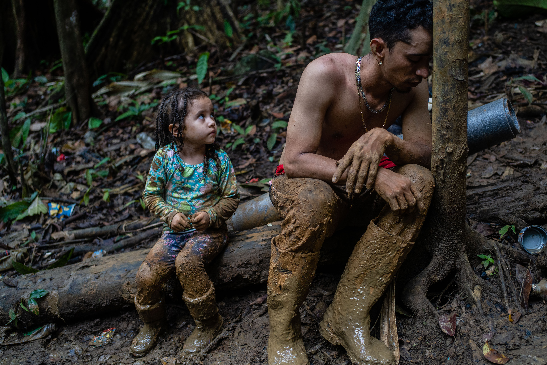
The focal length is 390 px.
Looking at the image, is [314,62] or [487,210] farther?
[487,210]

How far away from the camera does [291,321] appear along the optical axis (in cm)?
228

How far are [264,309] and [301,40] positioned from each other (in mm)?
5343

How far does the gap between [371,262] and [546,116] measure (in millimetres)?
3061

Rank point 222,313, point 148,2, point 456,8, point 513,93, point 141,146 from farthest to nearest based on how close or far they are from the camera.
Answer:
point 148,2 → point 141,146 → point 513,93 → point 222,313 → point 456,8

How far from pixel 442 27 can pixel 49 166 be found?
5.13 meters

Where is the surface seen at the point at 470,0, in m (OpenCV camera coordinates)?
(3.76, -3.46, 7.52)

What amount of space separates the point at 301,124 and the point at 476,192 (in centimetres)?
171

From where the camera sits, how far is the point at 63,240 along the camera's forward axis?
419 cm

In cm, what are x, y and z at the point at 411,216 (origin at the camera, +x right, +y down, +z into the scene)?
(80, 20, 227)

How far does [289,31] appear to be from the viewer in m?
7.56

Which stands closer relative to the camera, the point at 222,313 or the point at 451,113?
the point at 451,113

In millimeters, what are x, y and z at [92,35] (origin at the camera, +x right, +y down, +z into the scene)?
(-3455, -2808, 7592)

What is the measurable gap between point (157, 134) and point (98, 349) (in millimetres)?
1658

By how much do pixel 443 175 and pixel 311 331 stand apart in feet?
4.31

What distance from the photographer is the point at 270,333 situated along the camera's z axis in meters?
2.35

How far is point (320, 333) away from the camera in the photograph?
2.49m

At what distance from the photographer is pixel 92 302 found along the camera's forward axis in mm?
3029

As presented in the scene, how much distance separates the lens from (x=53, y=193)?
5.03 metres

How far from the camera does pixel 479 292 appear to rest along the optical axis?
248cm

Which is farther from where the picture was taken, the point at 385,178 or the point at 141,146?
the point at 141,146

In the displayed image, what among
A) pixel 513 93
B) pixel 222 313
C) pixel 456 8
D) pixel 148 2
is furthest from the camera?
pixel 148 2

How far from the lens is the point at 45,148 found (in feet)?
17.8
